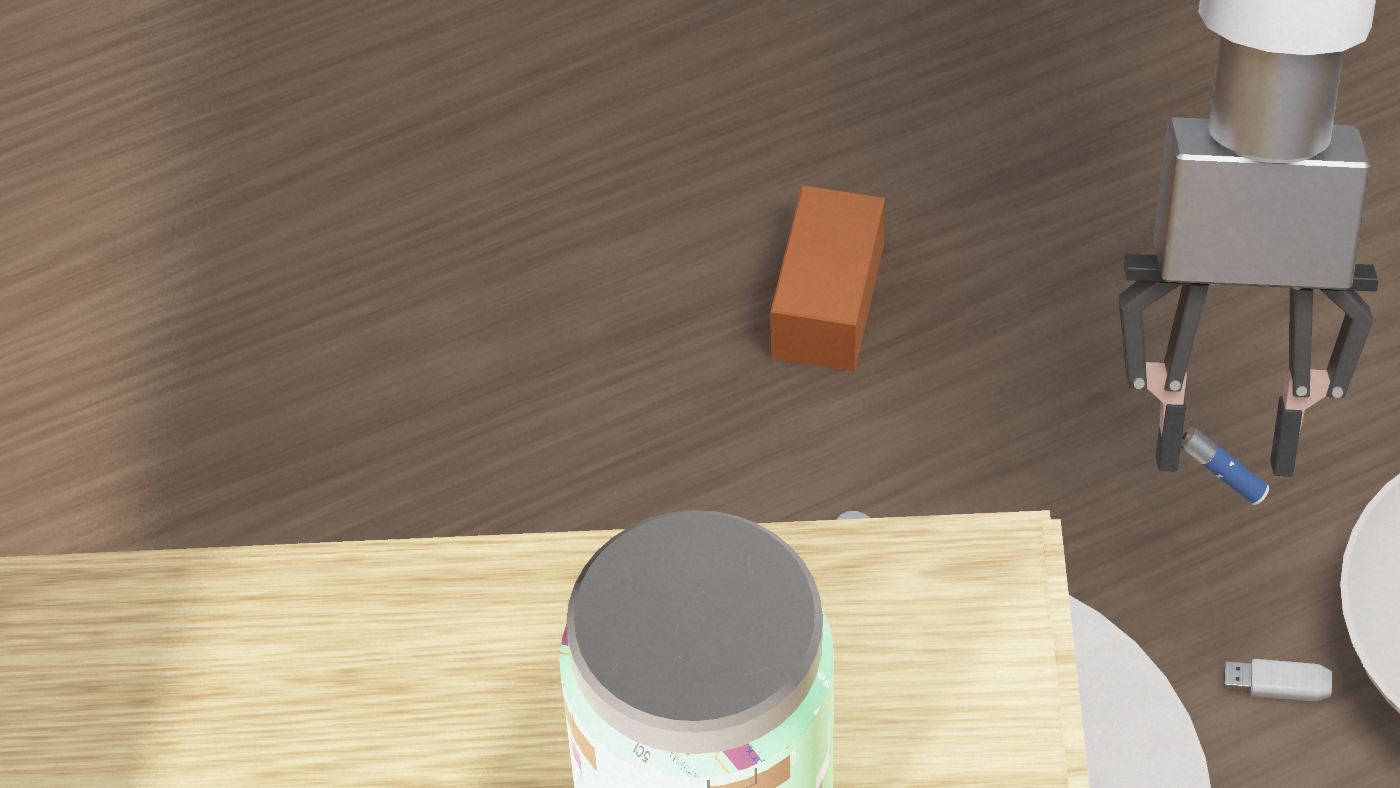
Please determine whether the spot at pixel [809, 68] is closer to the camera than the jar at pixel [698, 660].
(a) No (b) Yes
(a) No

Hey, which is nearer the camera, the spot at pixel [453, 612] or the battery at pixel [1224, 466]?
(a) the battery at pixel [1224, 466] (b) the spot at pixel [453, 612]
(b) the spot at pixel [453, 612]

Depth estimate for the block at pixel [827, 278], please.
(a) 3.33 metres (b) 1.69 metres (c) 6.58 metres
(b) 1.69 metres

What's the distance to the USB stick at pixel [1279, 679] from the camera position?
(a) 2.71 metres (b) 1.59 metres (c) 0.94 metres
(b) 1.59 metres

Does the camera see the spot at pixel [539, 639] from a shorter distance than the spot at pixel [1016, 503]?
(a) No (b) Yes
(b) Yes

